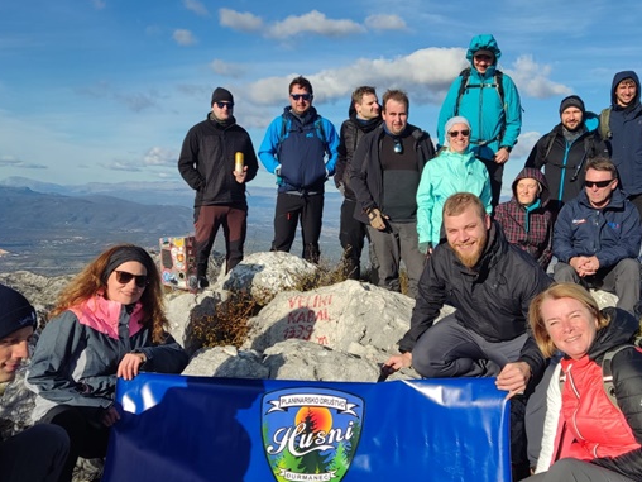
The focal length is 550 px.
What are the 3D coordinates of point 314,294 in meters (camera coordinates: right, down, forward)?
(-0.09, 0.79, 8.18)

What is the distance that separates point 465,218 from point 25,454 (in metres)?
3.65

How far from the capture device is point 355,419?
13.6ft

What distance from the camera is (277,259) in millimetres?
9728

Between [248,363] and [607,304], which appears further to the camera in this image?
[607,304]

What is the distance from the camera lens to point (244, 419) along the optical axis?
166 inches

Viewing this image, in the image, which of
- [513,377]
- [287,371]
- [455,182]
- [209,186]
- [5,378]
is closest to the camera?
[5,378]

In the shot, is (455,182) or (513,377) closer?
(513,377)

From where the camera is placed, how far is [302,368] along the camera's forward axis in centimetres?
566

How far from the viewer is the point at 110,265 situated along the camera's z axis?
15.0 ft

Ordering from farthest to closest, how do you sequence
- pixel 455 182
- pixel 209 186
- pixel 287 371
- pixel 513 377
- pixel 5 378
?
1. pixel 209 186
2. pixel 455 182
3. pixel 287 371
4. pixel 513 377
5. pixel 5 378

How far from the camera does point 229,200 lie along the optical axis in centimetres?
956

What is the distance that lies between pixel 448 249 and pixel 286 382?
1942 millimetres

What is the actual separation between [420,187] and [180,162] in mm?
4434

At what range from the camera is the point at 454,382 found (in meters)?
4.20

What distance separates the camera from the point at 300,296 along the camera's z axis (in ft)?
27.0

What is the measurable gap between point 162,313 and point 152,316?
105 mm

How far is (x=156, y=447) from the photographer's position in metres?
4.19

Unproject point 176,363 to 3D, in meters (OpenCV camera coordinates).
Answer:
(-1.26, 1.07, 4.87)

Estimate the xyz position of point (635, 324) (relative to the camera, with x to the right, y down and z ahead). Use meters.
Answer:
(2.02, 0.54, 3.39)

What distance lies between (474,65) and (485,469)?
6.36 m

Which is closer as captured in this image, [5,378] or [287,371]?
[5,378]

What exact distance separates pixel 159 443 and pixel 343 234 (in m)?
5.85
